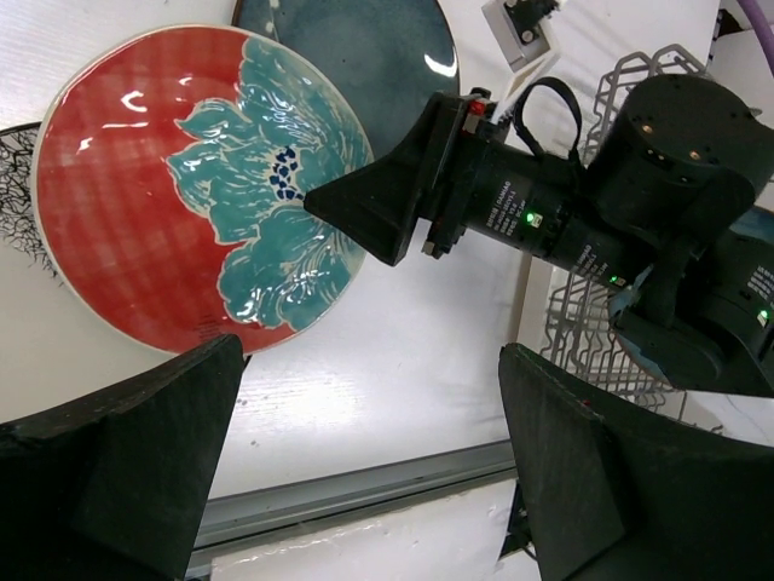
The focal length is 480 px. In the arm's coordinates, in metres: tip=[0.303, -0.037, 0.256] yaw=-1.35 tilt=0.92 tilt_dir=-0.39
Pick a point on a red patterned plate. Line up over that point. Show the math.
Red patterned plate: pixel (182, 151)
Where the gripper would land: (186, 272)
Gap right in the picture ≈ -0.001 m
Gap up in the picture ≈ 0.079 m
Picture right, in the arm's axes = (cos(yaw), sin(yaw)) = (cos(-1.35), sin(-1.35)) = (0.219, -0.976)
Picture up, in the arm's axes = (-sin(yaw), cos(yaw)) = (0.976, 0.219)
Move = gap right * picture right + gap up * picture up = -0.001 * (0.219, -0.976) + 0.079 * (0.976, 0.219) = (0.077, 0.018) m
New position = tip + move = (0.303, -0.037) + (0.077, 0.018) = (0.380, -0.019) m
Distance to move = sqrt(0.077^2 + 0.018^2) = 0.079 m
Lined up to begin with (within 0.02 m)? 0.079 >= 0.02, so no
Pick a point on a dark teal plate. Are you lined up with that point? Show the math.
Dark teal plate: pixel (385, 51)
Where the gripper would land: (186, 272)
Gap right in the picture ≈ 0.172 m
Gap up in the picture ≈ 0.178 m
Picture right, in the arm's axes = (cos(yaw), sin(yaw)) = (cos(-1.35), sin(-1.35)) = (0.219, -0.976)
Picture up, in the arm's axes = (-sin(yaw), cos(yaw)) = (0.976, 0.219)
Move = gap right * picture right + gap up * picture up = 0.172 * (0.219, -0.976) + 0.178 * (0.976, 0.219) = (0.211, -0.129) m
New position = tip + move = (0.303, -0.037) + (0.211, -0.129) = (0.514, -0.166) m
Distance to move = sqrt(0.211^2 + (-0.129)^2) = 0.247 m
Lined up (within 0.02 m)? 0.247 >= 0.02, so no
